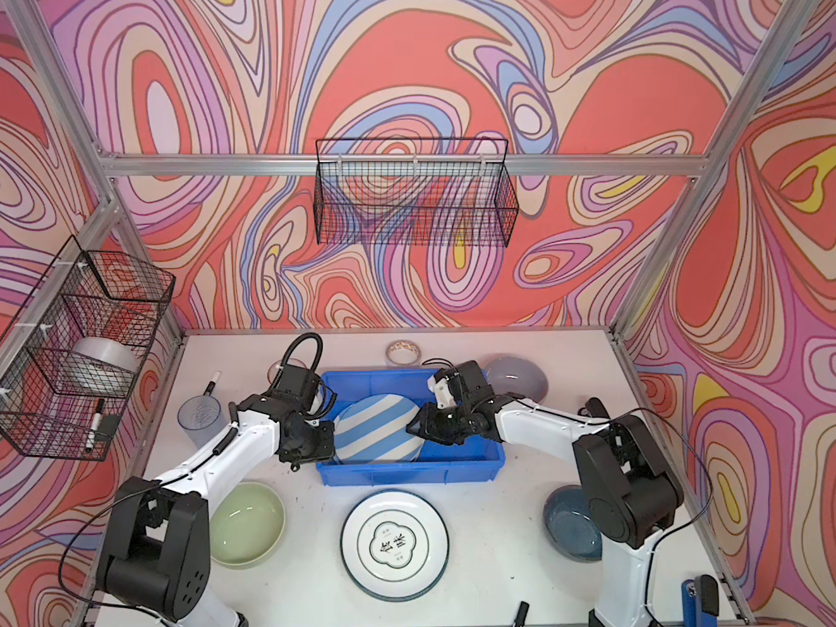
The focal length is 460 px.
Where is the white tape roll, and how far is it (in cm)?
(93, 363), 70.6 cm
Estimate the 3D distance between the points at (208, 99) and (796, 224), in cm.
103.2
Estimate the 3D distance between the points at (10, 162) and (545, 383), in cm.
107.3
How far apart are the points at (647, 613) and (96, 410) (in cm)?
87.8
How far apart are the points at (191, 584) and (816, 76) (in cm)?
114.0
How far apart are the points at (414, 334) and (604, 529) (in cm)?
77.9
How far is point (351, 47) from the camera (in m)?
0.81
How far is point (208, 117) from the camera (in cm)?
88.0
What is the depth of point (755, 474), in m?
0.83
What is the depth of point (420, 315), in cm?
126.5
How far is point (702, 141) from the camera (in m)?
0.92
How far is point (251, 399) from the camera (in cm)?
66.1
